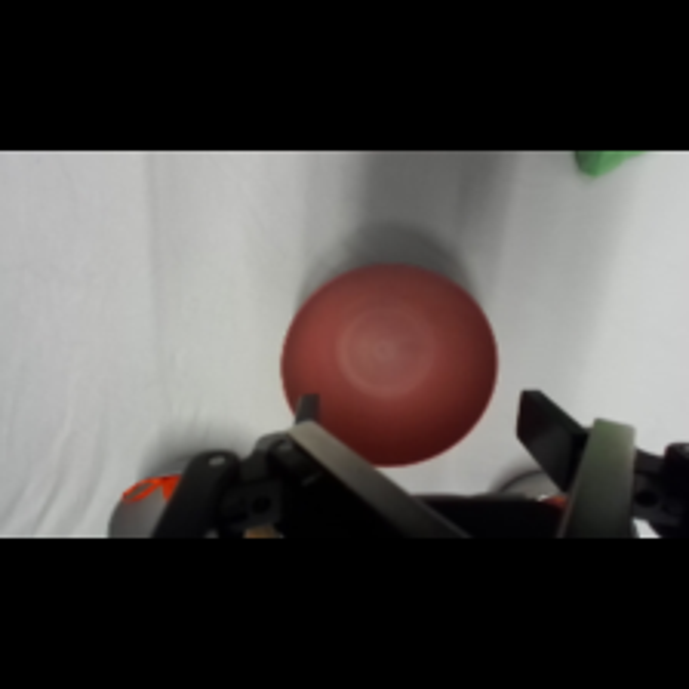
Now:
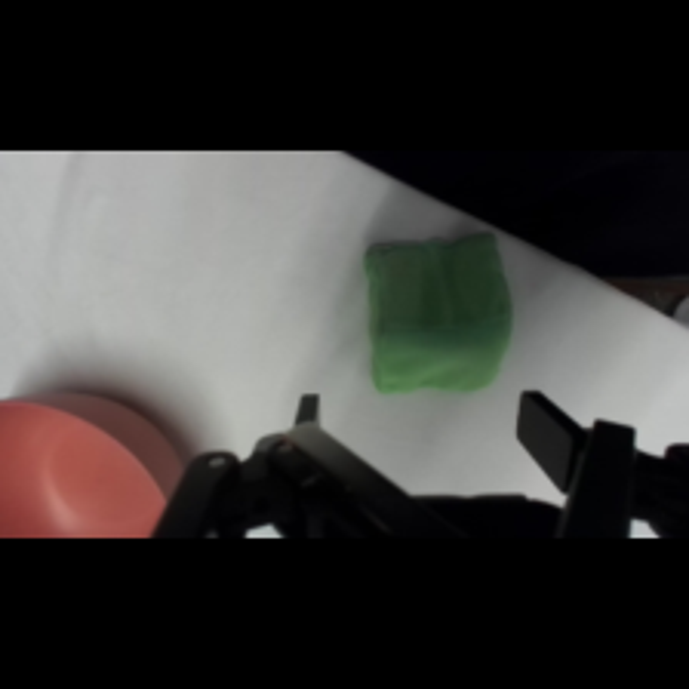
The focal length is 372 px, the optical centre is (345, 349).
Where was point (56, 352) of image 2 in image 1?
[319, 263]
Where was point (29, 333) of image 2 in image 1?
[295, 257]
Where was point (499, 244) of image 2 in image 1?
out of view
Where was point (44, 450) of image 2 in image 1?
[334, 344]
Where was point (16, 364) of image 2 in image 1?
[292, 287]
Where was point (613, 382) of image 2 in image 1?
out of view
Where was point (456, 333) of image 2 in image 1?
out of view
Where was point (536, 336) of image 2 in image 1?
out of view
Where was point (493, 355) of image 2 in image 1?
out of view
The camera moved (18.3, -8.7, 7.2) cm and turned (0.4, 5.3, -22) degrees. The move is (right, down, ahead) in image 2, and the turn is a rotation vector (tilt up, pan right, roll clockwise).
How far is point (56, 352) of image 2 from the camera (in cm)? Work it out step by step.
In image 1: (319, 263)
Lens distortion: small
With the camera's turn undone = (319, 263) rotated by (-0.4, -5.3, 22) degrees = (319, 255)
Parallax in x = 319 - 56 = 263 px
Pixels from centre = 319 - 345 = -26 px
Depth = (focal length · move right - pixels from centre · move ahead) / parallax = (372 · 18.3 - (-26) · 7.2) / 263 = (6807.6 - (-187.2)) / 263 = 6994.8 / 263 = 26.6 cm
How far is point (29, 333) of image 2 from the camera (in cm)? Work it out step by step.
In image 1: (295, 257)
Lens distortion: small
With the camera's turn undone = (295, 257) rotated by (-0.4, -5.3, 22) degrees = (299, 240)
Parallax in x = 299 - 29 = 270 px
Pixels from centre = 299 - 345 = -46 px
Depth = (focal length · move right - pixels from centre · move ahead) / parallax = (372 · 18.3 - (-46) · 7.2) / 270 = (6807.6 - (-331.2)) / 270 = 7138.8 / 270 = 26.4 cm
